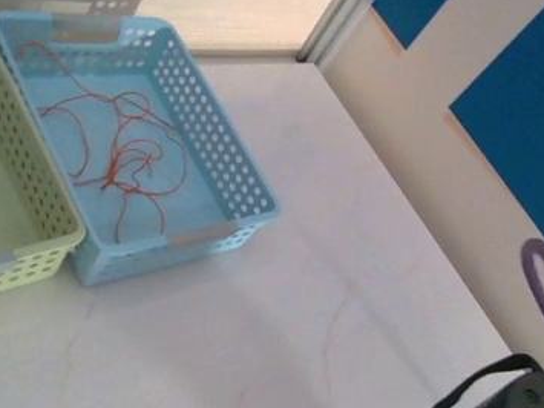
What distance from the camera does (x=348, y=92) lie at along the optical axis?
996mm

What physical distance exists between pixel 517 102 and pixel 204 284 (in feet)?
1.544

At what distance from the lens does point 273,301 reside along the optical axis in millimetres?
668

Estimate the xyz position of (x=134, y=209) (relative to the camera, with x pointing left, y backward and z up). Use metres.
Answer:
(0.146, -0.646, -0.006)

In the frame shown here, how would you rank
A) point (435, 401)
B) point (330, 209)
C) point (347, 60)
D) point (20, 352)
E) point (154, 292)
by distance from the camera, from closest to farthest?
point (20, 352)
point (154, 292)
point (435, 401)
point (330, 209)
point (347, 60)

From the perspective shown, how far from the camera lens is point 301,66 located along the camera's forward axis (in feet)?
3.213

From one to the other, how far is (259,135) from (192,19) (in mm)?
180

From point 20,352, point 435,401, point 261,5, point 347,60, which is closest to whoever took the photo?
point 20,352

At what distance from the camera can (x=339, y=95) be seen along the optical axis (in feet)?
3.309

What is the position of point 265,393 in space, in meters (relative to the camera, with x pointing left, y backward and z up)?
(0.006, -0.594, -0.189)

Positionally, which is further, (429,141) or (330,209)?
(429,141)

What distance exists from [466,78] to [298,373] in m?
0.473

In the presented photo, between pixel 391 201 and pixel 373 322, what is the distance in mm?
222

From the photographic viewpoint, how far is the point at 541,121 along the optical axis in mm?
761

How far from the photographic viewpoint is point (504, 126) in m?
0.799

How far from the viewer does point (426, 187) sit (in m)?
0.907

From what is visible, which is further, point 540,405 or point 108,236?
point 108,236

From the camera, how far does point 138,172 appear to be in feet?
2.233

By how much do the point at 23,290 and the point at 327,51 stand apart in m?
0.647

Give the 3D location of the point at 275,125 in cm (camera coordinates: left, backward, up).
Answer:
(-0.5, -86.0, 11.1)

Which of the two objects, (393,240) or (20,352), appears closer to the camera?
(20,352)

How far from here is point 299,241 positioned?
74.3cm

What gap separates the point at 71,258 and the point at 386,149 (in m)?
0.549
